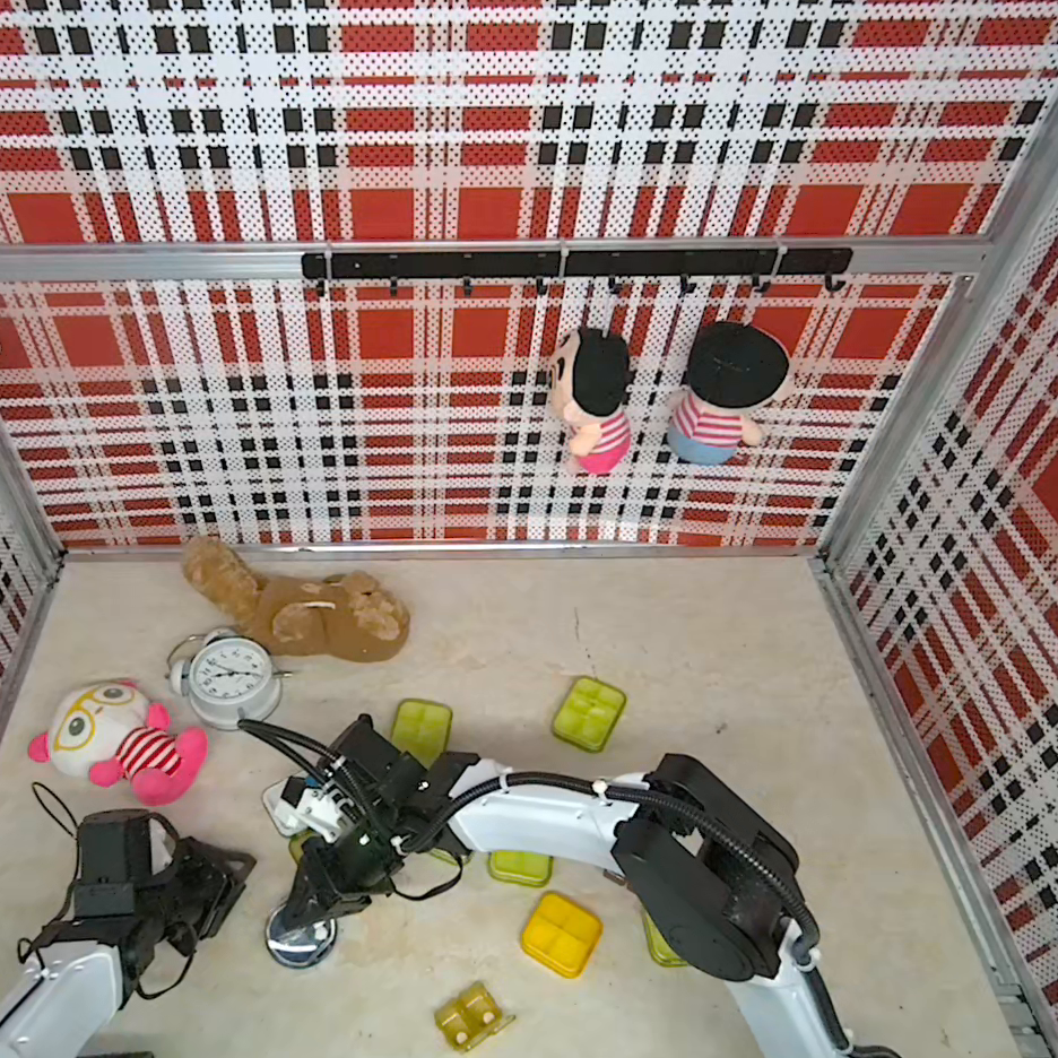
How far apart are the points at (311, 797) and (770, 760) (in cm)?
57.1
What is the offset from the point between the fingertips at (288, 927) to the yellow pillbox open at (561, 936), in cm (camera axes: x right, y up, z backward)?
28.1, -1.8, -2.5
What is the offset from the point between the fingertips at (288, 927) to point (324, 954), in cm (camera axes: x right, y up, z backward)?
3.6, -3.2, -1.0
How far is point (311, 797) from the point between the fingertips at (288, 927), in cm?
13.3
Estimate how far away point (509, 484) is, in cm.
122.0
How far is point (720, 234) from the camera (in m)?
0.92
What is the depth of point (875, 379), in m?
1.06
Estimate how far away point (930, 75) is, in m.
0.80
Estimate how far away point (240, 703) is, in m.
1.02
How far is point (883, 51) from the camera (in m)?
0.78
